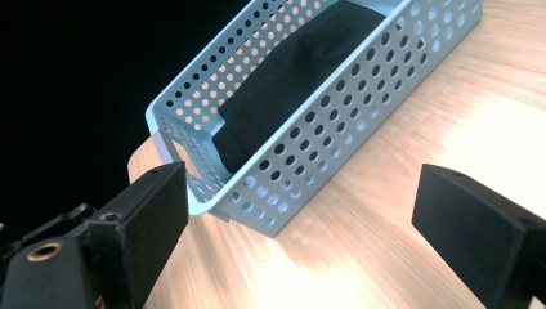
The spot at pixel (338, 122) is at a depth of 20.9 cm.
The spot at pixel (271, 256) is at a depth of 23.3 cm.
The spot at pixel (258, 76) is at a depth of 32.8 cm.
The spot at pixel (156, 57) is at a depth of 95.7 cm.
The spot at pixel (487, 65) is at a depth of 22.0 cm.
